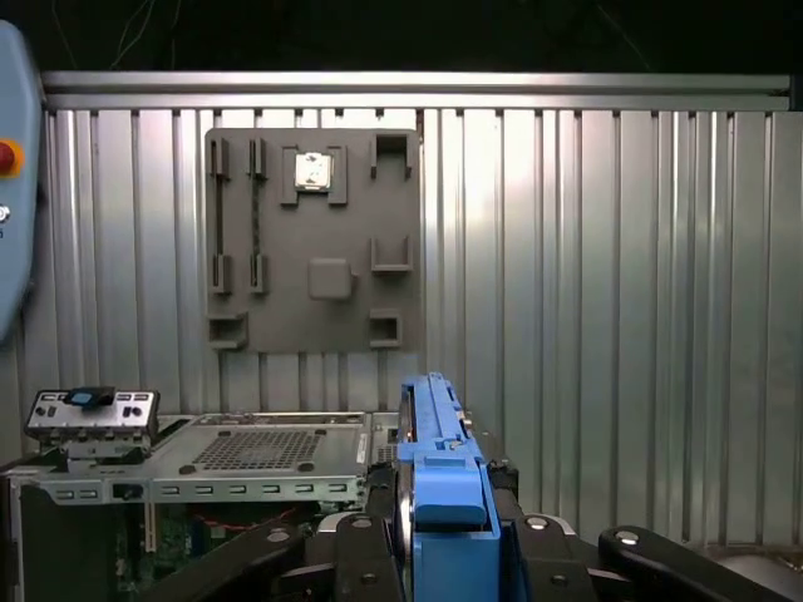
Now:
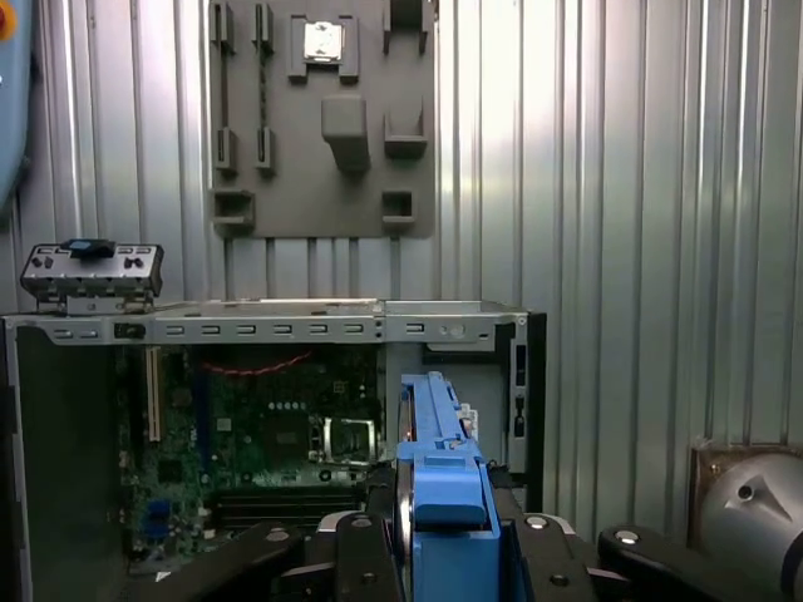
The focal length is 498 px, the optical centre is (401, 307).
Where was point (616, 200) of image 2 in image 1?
[594, 313]
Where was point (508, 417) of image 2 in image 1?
hidden
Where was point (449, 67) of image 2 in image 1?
[434, 189]
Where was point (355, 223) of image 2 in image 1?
[344, 339]
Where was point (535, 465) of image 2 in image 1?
out of view
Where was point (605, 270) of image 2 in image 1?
[583, 379]
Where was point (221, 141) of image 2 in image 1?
[216, 267]
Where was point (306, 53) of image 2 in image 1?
[297, 182]
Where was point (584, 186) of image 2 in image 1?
[562, 300]
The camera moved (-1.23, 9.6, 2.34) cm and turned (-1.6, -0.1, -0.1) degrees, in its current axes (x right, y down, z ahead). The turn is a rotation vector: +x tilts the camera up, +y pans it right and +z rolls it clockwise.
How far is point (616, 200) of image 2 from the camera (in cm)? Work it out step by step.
Same point in image 1: (594, 313)
Lens distortion: small
Without the rotation = (594, 313) rotated by (1.6, 0.1, 0.1) degrees = (595, 299)
Shift in y = 299 - 200 = 99 px
Pixels from centre = 299 - 307 = -8 px
Depth = (focal length * move down - pixels from centre * move ahead) / shift = (498 * 9.6 - (-8) * 2.34) / 99 = (4780.8 - (-18.72)) / 99 = 4799.52 / 99 = 48.5 cm
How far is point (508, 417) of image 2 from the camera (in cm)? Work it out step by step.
Same point in image 1: hidden, so can't triangulate
Estimated depth: about 32.0 cm
